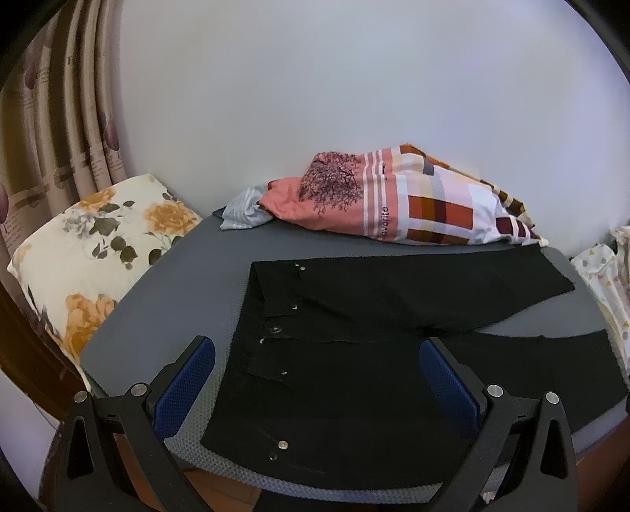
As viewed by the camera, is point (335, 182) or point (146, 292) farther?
point (335, 182)

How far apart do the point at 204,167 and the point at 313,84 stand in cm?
44.8

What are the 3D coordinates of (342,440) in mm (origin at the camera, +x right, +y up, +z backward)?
(29, -190, -215)

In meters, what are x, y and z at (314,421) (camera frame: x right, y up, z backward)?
(-0.002, -0.172, -0.230)

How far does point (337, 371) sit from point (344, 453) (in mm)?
105

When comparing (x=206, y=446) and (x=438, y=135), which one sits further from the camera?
(x=438, y=135)

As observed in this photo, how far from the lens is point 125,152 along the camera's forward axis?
2.297 ft

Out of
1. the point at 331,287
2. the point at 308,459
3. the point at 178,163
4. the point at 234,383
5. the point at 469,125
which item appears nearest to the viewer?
the point at 308,459

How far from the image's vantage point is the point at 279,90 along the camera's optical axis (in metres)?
0.535

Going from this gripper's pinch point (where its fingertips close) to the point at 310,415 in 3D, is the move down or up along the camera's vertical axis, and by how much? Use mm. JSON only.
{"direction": "down", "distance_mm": 132}

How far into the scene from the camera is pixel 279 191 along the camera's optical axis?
0.605 metres

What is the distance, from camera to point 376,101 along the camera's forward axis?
1.687ft

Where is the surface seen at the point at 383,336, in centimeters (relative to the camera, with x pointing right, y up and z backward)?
(9.6, -9.9, -32.2)

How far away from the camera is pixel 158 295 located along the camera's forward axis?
43.2 cm

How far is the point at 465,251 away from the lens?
50.6 centimetres

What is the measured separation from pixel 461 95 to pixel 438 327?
1.966 ft

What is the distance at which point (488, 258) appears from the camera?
1.523 ft

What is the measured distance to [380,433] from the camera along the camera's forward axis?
0.218 metres

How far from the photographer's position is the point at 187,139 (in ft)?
2.143

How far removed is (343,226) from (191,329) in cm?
38.1

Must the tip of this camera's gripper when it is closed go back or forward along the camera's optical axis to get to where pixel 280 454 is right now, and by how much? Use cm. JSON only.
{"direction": "forward", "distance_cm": 7.0}

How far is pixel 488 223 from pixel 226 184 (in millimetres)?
785

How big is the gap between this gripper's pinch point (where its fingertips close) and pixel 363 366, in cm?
18.6

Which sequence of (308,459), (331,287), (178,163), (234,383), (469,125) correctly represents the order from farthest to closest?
(178,163) → (469,125) → (331,287) → (234,383) → (308,459)

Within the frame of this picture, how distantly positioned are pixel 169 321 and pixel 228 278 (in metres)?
0.151

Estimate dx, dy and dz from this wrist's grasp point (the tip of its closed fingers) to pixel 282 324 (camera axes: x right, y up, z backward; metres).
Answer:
(-0.049, -0.051, -0.221)

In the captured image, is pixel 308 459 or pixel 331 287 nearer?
pixel 308 459
